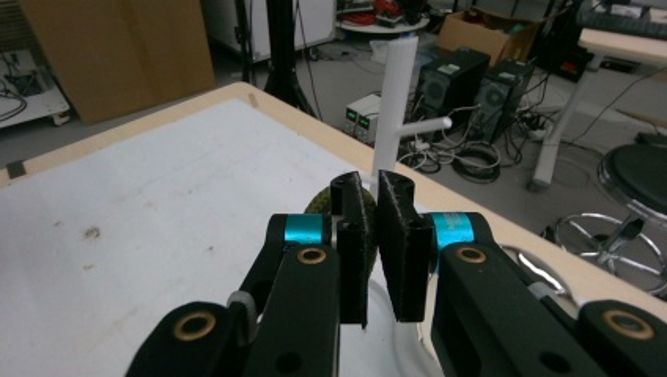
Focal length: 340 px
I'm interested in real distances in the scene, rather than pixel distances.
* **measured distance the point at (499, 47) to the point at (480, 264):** 248.3 cm
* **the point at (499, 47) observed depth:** 214.2 cm
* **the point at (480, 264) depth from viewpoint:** 6.4 cm
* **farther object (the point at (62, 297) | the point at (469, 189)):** the point at (469, 189)
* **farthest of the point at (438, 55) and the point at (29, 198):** the point at (438, 55)
